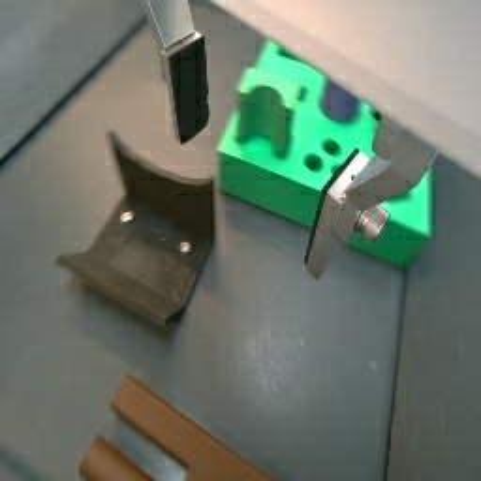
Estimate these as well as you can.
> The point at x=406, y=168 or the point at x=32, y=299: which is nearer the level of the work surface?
It's the point at x=32, y=299.
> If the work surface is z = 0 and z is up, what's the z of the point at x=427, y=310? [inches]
It's 1.0 in up.
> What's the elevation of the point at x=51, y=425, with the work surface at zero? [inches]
It's 0.0 in up.
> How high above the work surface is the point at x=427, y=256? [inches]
It's 0.9 in up.
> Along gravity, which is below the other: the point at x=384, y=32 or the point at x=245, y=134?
The point at x=245, y=134 is lower.
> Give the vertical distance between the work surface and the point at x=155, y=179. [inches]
It's 1.9 in up.
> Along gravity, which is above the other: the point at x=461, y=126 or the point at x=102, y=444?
The point at x=461, y=126 is higher.
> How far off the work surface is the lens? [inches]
It's 10.9 in up.
